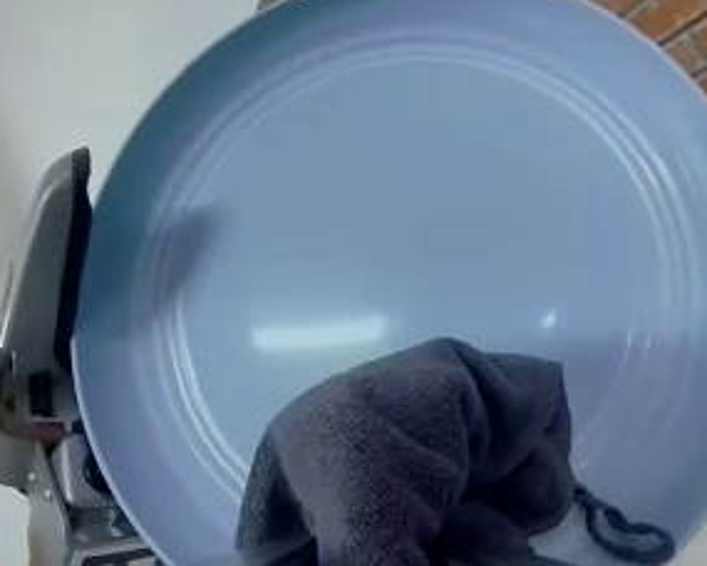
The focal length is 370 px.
Given the point at (559, 276) and the bunched dark grey cloth at (408, 520), return the one farther from the camera. Answer in a sentence. Measured from the camera, the farther of the point at (559, 276) and the bunched dark grey cloth at (408, 520) is the point at (559, 276).
Depth of the point at (363, 75) from the viewer (inches)? Answer in a sentence. The estimated depth of the point at (363, 75) from the camera is 6.1 inches.
Check: the point at (204, 331) nearer than 3 inches to camera? no
Tell me the distance from the camera to the point at (45, 381). Use inches. Answer in a sentence. Looking through the camera, the point at (45, 381) is about 5.2 inches away.
